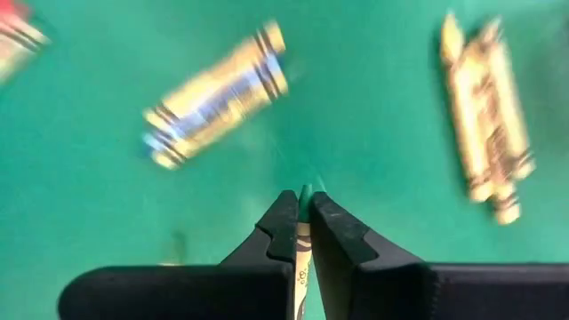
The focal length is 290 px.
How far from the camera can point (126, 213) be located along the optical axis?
0.16 meters

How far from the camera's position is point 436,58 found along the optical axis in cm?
15.0

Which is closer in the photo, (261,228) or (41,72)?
(261,228)

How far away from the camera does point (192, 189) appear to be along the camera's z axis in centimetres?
15.9

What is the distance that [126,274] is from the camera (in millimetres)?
36

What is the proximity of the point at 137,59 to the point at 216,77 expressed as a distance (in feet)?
0.15

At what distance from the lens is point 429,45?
15.0 cm

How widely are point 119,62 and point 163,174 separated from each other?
6.4cm

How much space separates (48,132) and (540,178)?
269mm

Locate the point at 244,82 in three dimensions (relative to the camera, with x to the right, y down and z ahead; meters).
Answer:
(-0.018, -0.038, 0.147)

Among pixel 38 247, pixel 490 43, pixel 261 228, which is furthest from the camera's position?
pixel 38 247

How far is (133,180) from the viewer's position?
0.16 metres

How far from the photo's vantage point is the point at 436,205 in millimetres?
158

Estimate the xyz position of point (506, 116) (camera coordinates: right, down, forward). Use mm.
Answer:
(114, -21, 146)

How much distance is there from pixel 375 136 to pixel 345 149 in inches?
0.69

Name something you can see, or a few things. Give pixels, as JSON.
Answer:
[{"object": "green-tipped crayon", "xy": [303, 253]}]

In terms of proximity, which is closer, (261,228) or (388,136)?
(261,228)

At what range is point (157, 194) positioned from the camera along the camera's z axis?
0.16 meters
